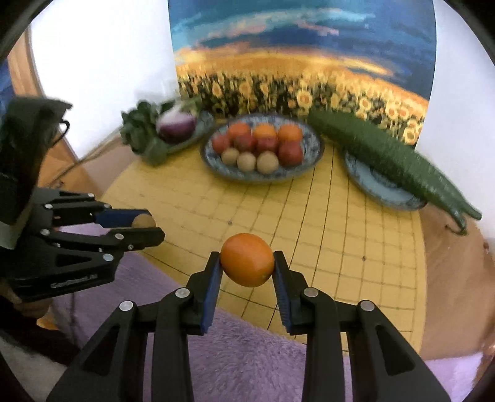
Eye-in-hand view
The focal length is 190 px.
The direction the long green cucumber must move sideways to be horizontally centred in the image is left.
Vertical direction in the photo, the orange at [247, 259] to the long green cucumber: up.
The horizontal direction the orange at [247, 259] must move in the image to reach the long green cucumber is right.
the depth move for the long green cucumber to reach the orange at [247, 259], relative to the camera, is closer
